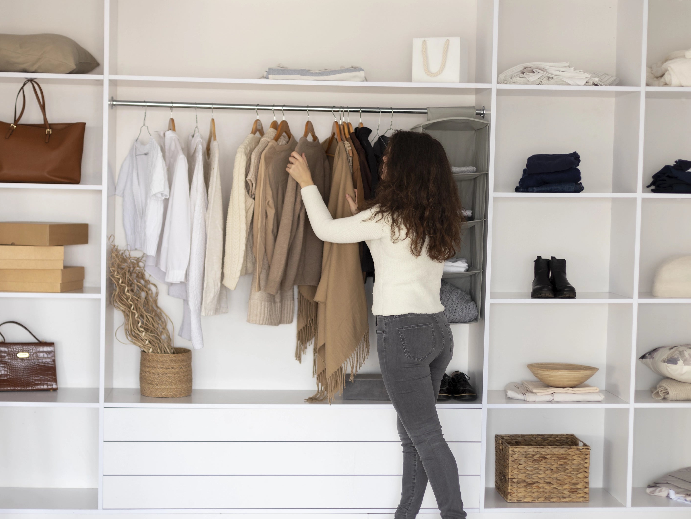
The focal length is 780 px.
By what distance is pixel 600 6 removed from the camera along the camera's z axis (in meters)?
3.62

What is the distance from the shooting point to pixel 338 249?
3187 millimetres

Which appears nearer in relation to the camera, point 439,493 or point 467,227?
point 439,493

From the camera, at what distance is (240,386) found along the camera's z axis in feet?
11.8

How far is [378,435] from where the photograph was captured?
326cm

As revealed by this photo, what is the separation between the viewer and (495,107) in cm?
330

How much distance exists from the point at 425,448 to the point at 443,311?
51 cm

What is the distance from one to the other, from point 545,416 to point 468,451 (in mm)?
587

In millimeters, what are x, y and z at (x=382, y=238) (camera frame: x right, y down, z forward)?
(137, -76, 2820)

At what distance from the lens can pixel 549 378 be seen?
3431mm

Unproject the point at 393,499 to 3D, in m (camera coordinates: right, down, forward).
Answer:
(0.20, 1.02, 3.27)

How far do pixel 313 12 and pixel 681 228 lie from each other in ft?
6.59

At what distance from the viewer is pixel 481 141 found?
133 inches

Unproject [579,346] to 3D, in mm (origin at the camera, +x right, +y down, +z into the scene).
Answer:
(1129, 417, 3699)

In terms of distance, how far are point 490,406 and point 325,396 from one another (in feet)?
2.33

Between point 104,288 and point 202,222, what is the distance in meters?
0.48

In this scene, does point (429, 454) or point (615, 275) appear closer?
point (429, 454)

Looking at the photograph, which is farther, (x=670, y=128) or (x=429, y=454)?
(x=670, y=128)

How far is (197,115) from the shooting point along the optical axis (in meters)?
3.56

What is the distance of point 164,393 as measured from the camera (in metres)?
3.33

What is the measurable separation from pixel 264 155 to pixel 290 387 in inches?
43.2
